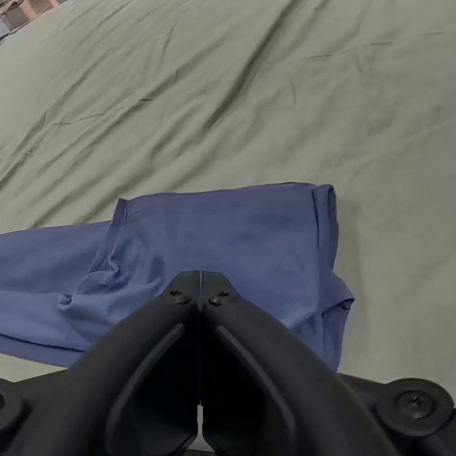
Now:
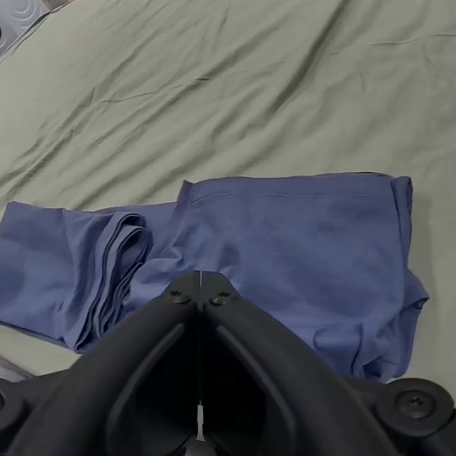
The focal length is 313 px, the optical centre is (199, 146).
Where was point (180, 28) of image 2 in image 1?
[127, 49]
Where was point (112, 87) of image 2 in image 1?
[63, 110]
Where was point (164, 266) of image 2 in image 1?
[103, 279]
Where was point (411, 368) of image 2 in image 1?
[341, 367]
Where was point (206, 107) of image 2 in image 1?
[147, 127]
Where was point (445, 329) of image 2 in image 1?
[378, 327]
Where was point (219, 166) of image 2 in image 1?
[157, 183]
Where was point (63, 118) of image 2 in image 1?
[17, 141]
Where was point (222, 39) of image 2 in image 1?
[165, 59]
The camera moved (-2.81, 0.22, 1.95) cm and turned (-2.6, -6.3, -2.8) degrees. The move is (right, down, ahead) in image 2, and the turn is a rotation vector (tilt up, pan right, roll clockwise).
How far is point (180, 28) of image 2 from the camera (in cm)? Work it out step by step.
In image 1: (127, 49)
Lens distortion: too large to triangulate
Depth by eye ≈ 52.9 cm
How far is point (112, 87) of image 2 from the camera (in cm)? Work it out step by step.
In image 1: (63, 110)
Lens distortion: too large to triangulate
Depth by eye ≈ 49.0 cm
